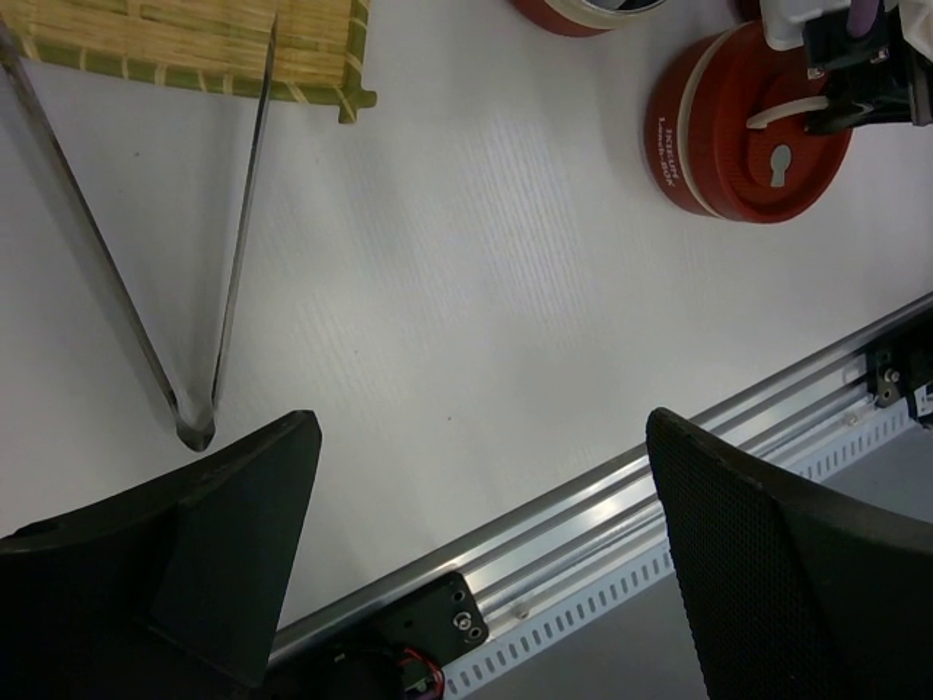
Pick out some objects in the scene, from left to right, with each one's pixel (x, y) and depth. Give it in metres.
metal tongs: [198, 435], 0.323 m
woven bamboo tray: [201, 45], 0.269 m
red container: [701, 152], 0.327 m

